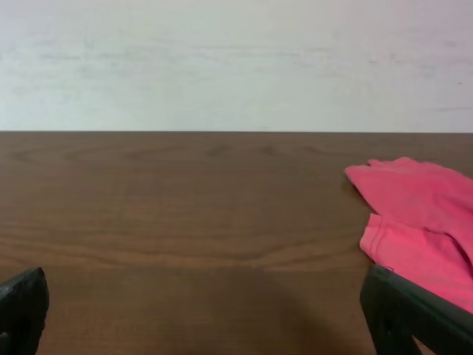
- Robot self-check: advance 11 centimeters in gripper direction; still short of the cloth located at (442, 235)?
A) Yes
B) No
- A
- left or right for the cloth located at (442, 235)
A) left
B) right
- B
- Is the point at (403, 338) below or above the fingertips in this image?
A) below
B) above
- A
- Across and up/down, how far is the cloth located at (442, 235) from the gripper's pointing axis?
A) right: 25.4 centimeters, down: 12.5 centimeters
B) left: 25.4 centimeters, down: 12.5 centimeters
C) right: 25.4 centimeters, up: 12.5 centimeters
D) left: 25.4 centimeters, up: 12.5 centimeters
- A
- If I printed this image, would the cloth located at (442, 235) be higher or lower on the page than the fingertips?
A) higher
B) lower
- A
